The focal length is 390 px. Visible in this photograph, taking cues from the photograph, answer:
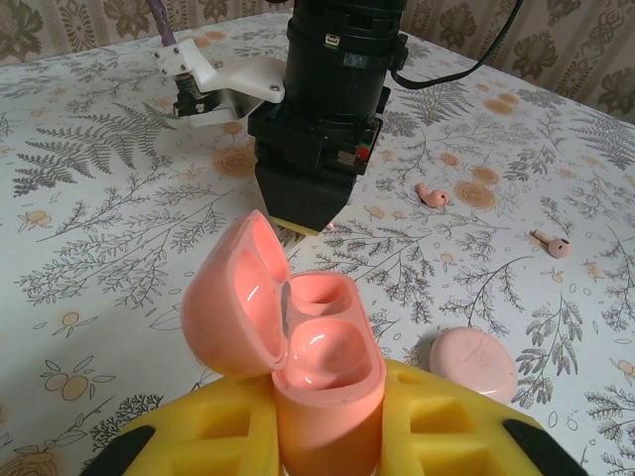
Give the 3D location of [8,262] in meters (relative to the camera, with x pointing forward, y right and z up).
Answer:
(0.237, -0.194, -0.015)

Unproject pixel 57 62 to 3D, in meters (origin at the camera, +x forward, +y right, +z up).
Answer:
(0.416, -0.287, 0.191)

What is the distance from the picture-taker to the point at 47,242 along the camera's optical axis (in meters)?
0.25

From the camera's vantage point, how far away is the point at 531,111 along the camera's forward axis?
1.683ft

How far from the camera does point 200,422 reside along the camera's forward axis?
0.07 meters

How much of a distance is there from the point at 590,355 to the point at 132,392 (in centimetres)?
28.1

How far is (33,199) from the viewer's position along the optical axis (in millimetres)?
275

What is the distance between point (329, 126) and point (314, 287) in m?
0.13

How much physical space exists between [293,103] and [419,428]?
188 millimetres

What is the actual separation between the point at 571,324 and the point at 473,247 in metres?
0.09

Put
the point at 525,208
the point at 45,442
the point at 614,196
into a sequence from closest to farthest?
the point at 45,442, the point at 525,208, the point at 614,196

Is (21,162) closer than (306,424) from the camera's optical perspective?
No

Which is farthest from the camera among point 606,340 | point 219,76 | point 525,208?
point 525,208

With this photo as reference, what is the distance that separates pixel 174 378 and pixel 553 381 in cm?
22.4

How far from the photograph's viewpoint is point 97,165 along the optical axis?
0.31m

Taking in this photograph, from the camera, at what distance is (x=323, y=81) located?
0.20 m

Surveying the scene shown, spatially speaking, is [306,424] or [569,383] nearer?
[306,424]

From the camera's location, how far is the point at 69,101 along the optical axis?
0.37 m

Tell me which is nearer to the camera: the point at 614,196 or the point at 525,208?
the point at 525,208

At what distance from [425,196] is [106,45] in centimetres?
45.5

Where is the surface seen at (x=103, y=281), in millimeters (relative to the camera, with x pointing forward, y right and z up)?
(237, -134, -26)

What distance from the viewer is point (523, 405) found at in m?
0.22

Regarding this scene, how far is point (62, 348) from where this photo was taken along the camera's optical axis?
0.20 m
